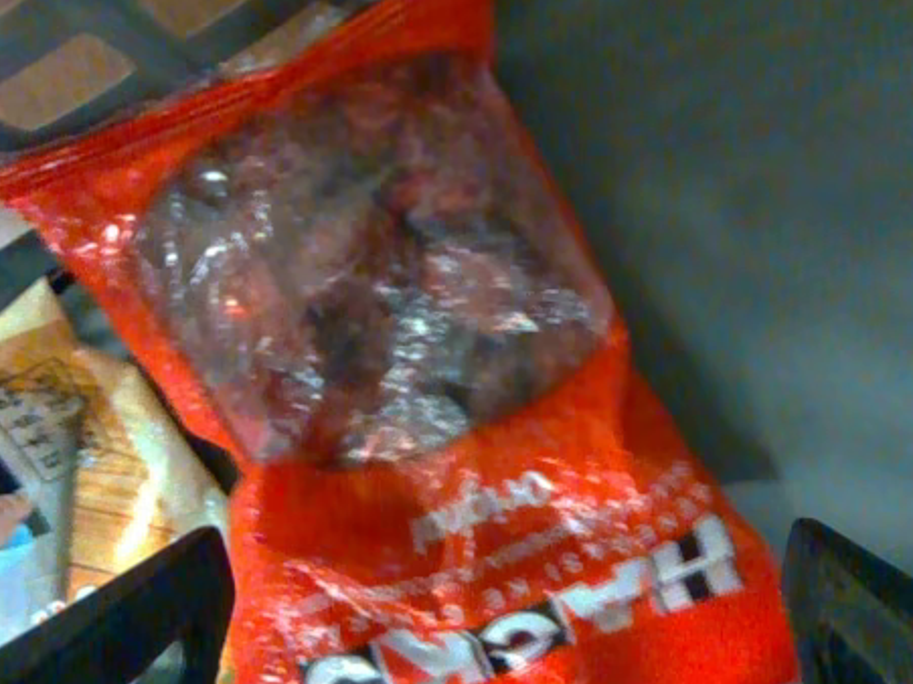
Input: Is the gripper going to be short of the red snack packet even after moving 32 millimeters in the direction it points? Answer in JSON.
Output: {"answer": false}
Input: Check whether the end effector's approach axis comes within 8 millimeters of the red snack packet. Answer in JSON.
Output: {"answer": false}
